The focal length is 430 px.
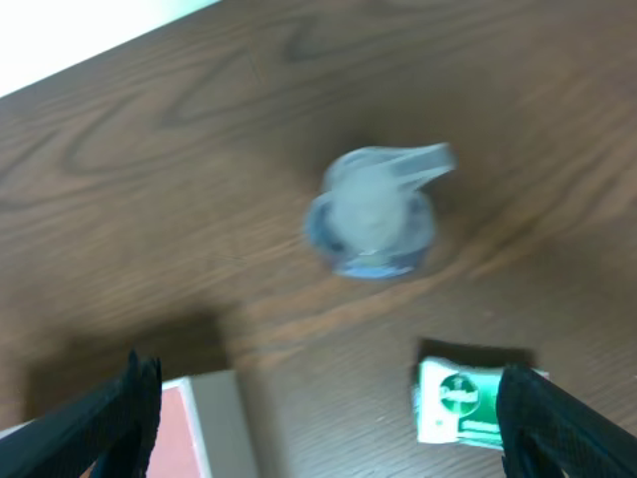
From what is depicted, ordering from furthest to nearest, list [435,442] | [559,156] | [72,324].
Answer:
[72,324], [559,156], [435,442]

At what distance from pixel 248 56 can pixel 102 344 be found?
0.966 feet

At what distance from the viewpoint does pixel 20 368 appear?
0.37 m

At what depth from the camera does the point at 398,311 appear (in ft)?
1.12

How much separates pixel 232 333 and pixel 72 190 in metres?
0.21

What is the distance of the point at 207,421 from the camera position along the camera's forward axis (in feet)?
0.87

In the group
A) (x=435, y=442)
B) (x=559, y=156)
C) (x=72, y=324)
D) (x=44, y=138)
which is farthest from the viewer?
(x=44, y=138)

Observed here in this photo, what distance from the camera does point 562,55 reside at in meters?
0.37

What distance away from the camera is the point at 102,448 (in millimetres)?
73

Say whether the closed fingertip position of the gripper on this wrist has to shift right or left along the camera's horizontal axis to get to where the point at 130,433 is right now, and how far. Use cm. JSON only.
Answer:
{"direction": "left", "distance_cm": 3.8}

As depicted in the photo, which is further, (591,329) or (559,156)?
(559,156)

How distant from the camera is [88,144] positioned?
1.368 feet

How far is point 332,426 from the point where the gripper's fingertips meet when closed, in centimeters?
25.8

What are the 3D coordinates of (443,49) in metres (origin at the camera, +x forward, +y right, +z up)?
(0.390, 0.115, 0.174)

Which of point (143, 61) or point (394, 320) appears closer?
point (394, 320)

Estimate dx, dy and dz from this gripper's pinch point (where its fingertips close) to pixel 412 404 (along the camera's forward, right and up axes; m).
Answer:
(0.230, 0.069, -0.091)

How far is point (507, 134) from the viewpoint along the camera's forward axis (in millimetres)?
363

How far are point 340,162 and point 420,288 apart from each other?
0.17 meters

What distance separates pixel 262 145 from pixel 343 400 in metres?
0.23

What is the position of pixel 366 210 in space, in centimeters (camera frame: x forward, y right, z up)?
(20.9, 2.4, 1.4)

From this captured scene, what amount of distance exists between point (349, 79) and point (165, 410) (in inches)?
12.90

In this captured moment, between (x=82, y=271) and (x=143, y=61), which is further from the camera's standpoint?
(x=143, y=61)

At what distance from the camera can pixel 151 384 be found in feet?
0.30

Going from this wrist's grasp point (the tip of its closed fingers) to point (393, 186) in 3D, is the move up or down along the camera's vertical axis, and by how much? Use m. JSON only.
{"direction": "up", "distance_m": 0.059}

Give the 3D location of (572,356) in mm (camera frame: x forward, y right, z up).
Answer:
(316, 190, -88)

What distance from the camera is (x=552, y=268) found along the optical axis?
1.092 ft

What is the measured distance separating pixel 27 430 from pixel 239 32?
16.95 inches
